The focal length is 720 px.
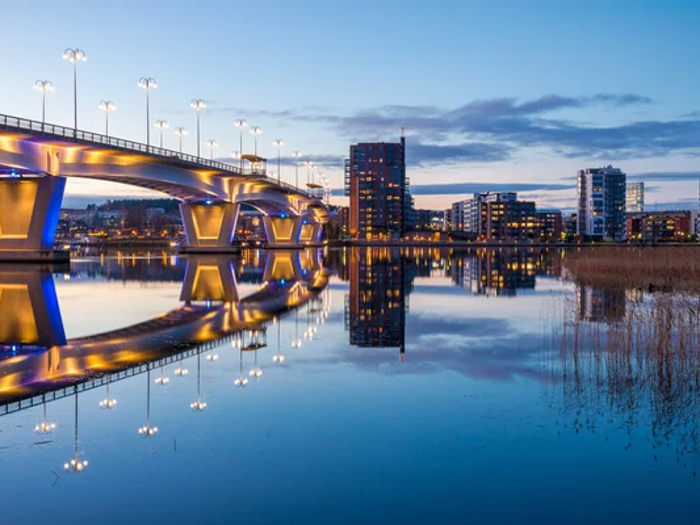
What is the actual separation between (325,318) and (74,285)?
2201 centimetres

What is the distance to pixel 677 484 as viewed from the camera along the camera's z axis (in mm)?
8111

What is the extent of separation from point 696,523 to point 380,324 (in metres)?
16.2

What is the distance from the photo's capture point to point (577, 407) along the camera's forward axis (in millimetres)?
11604

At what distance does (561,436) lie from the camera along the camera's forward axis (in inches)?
393

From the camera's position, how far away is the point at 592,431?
33.6ft

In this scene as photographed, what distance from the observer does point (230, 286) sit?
39388 mm

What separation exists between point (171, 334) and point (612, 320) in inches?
515

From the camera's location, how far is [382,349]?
1802cm

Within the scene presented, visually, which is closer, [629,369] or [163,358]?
[629,369]

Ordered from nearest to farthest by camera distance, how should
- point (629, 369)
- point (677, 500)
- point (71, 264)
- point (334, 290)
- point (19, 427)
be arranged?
point (677, 500)
point (19, 427)
point (629, 369)
point (334, 290)
point (71, 264)

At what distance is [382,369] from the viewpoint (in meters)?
15.2

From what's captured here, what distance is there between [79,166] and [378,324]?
160 ft

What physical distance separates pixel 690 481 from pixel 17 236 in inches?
2504

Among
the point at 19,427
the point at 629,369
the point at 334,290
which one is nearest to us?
the point at 19,427

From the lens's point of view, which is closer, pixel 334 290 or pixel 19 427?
pixel 19 427

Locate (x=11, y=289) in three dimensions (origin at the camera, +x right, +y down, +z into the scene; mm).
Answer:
(-16929, 1348, 36016)

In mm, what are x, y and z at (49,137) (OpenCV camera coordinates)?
(-23009, -9591, 55157)

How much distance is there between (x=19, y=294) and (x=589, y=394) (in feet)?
92.1

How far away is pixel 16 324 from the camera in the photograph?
22.2m

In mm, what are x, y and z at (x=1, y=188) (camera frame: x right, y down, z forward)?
(-29715, -6331, 61544)

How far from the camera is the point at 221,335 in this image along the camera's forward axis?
2002cm

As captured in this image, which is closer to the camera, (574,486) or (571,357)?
(574,486)
